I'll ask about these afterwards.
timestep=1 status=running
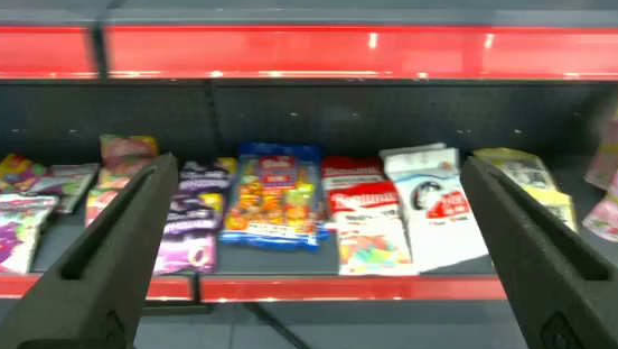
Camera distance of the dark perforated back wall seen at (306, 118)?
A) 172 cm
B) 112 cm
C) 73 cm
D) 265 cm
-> C)
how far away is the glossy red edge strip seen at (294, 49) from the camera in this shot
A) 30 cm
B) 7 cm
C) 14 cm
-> A)
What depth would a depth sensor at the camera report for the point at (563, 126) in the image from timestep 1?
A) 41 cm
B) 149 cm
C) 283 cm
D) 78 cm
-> D)
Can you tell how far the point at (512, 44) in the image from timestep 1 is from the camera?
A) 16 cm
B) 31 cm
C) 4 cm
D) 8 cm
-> B)
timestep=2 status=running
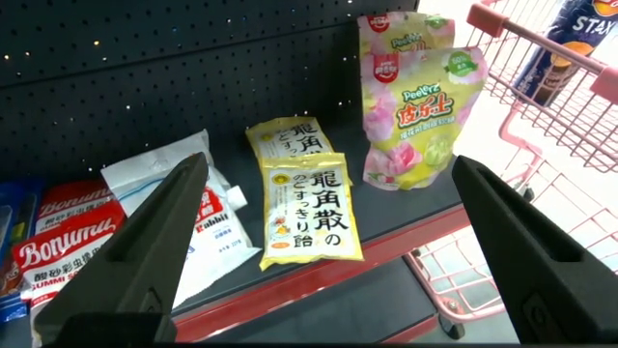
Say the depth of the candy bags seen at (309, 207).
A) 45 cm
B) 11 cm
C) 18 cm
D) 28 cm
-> A)
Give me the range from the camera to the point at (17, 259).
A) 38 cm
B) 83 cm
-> A)
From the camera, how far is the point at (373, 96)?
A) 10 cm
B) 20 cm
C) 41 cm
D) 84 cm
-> C)
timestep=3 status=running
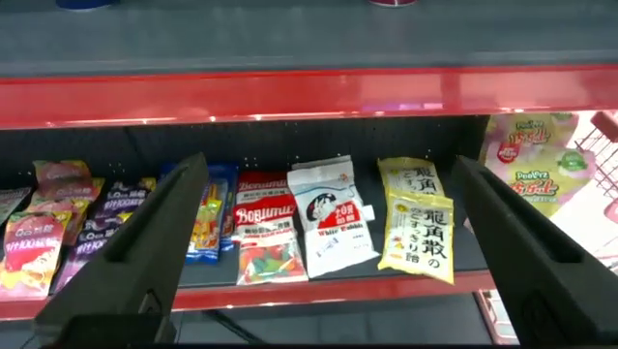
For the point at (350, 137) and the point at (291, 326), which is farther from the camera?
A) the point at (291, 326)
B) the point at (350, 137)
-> A)
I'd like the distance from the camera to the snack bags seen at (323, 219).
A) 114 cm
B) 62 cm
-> B)
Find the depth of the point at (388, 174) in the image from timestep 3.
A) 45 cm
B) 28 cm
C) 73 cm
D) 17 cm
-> C)
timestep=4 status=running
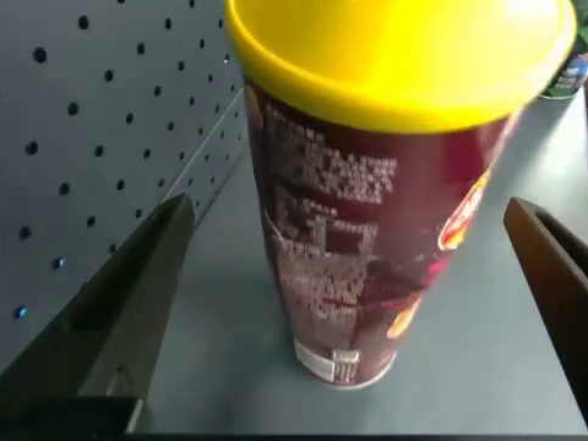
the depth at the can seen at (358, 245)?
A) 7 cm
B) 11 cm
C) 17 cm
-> B)
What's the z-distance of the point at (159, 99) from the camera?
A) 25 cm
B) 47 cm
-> A)
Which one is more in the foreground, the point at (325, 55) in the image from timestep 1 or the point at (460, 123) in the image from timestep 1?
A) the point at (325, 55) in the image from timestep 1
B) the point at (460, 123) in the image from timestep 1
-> A)
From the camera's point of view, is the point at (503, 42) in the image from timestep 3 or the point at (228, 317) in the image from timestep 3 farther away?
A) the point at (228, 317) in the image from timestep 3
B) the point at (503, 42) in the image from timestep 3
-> A)
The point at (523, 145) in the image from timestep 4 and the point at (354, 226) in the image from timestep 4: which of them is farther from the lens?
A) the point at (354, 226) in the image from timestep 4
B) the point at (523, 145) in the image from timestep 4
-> B)
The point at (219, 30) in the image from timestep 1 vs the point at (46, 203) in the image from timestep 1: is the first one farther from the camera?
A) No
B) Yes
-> A)
